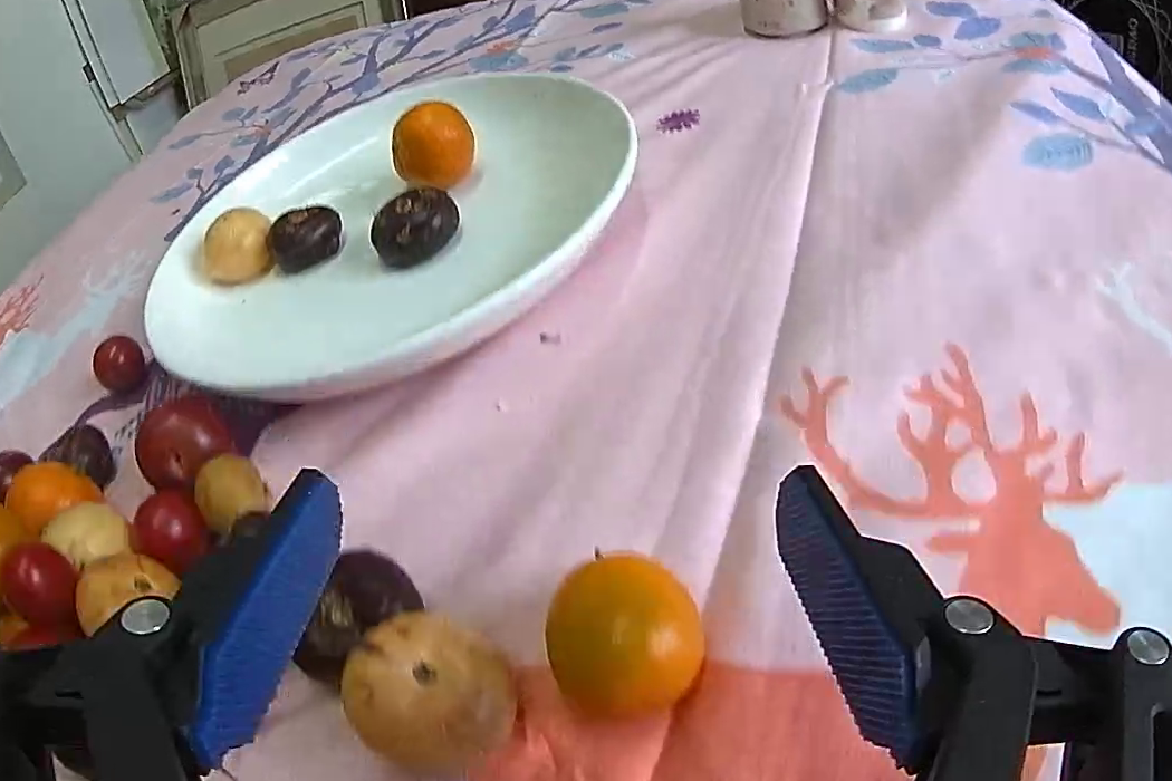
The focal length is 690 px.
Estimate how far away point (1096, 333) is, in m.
0.181
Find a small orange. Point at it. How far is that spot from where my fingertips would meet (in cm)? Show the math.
Where the fingertips would meet: pixel (567, 487), depth ≈ 12.9 cm
Small orange: pixel (430, 143), depth ≈ 33.8 cm
Ahead = object depth - fingertip depth = 33.8 - 12.9 = 20.9 cm
Right of the fingertips ≈ -6.8 cm
Down from the fingertips ≈ -11.5 cm
Straight-line distance = √(ahead² + right² + down²) = √(20.9² + (-6.8)² + (-11.5)²) = 24.8 cm
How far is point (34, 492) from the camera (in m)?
0.201
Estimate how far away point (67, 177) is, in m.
1.233
